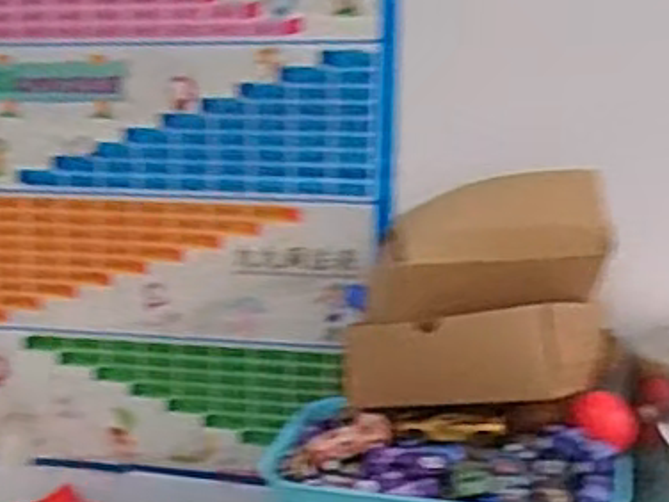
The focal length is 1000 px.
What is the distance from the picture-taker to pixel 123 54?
96.6 centimetres

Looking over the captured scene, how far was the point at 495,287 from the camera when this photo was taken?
32.02 inches

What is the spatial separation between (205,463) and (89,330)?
18.4cm

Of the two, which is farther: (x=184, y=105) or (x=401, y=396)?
(x=184, y=105)

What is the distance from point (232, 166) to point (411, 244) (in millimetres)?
248

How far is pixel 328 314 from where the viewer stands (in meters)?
0.984

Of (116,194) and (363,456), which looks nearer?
(363,456)

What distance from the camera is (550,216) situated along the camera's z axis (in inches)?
32.28

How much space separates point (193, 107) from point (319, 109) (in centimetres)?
12.3

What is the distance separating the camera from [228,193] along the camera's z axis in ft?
3.190

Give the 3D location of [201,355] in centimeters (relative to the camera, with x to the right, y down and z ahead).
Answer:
(-13.6, 10.6, 101.2)

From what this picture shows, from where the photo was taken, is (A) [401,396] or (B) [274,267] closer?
(A) [401,396]

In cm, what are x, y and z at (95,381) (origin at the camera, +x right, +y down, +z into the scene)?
(-25.1, 13.7, 102.8)

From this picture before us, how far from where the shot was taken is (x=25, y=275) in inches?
40.15

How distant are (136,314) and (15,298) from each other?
13.8 cm

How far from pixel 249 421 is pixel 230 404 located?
1.02 inches

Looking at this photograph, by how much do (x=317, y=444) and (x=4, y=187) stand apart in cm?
43.7

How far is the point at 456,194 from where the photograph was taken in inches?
32.01

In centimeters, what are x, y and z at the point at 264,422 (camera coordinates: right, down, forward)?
(-7.2, 17.4, 101.0)

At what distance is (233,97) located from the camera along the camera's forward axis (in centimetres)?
95.1

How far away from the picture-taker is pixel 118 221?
39.03 inches
